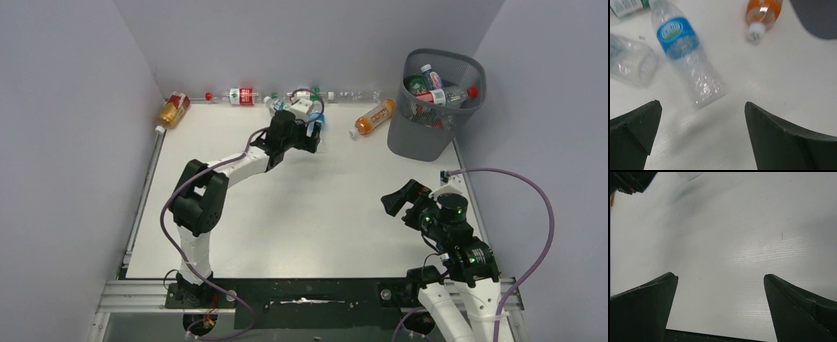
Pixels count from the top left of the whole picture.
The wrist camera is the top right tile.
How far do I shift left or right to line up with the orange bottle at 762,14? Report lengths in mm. 104 millimetres to the right
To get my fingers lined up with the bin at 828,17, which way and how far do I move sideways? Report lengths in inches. 9.6 inches to the right
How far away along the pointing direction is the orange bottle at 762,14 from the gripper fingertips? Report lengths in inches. about 7.9 inches
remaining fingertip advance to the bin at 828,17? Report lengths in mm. about 221 millimetres
